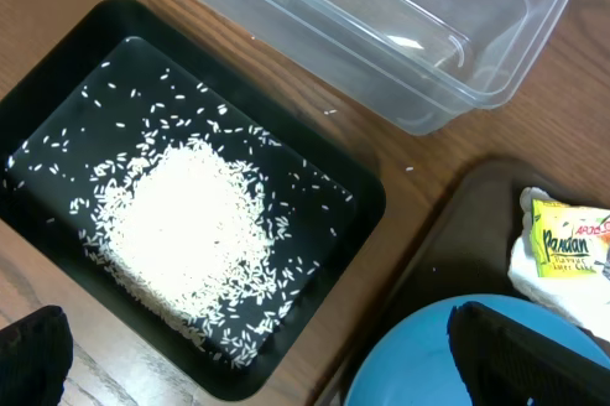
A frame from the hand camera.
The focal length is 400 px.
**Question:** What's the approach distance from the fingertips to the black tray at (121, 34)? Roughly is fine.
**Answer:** Around 29cm.

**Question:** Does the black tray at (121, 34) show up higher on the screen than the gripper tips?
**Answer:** Yes.

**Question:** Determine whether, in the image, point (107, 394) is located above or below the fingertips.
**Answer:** Below.

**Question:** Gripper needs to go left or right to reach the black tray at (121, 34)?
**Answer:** Left.

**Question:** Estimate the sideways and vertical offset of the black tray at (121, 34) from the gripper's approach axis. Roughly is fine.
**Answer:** 12cm to the left, 4cm up.

